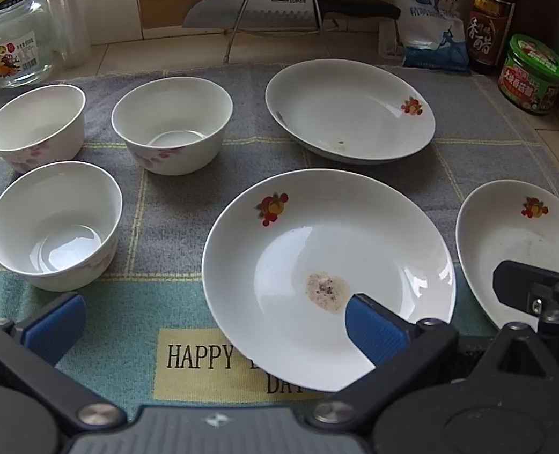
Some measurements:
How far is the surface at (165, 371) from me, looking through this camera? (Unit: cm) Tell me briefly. Its depth is about 24.7 cm.
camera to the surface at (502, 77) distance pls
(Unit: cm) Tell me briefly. Around 50.2 cm.
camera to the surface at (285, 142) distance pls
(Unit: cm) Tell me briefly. It's 39.7 cm away.
